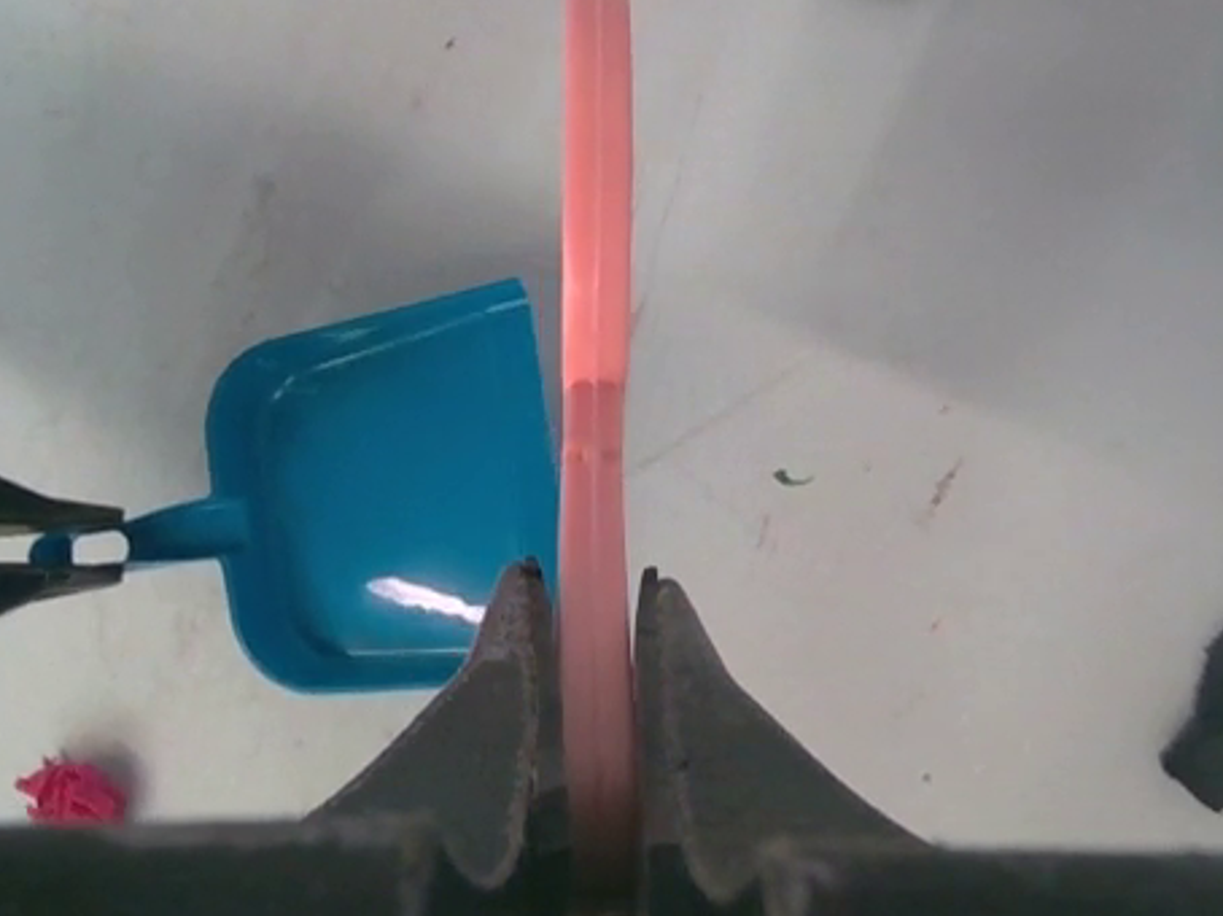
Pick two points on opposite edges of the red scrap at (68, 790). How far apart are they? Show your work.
Real span ≈ 3.6 cm
Opposite edges: (20, 790), (122, 790)
Span in the image = 122 - 20 = 102 px
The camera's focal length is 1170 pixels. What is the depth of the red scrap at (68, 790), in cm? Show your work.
Distance = focal length × real span / span in the image = 1170 × 3.6 / 102 = 41.3 cm
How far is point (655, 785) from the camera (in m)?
0.09
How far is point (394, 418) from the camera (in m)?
0.41
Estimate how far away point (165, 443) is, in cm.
44.7
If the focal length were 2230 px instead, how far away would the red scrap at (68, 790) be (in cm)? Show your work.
Distance = focal length × real span / span in the image = 2230 × 3.6 / 102 = 78.7 cm
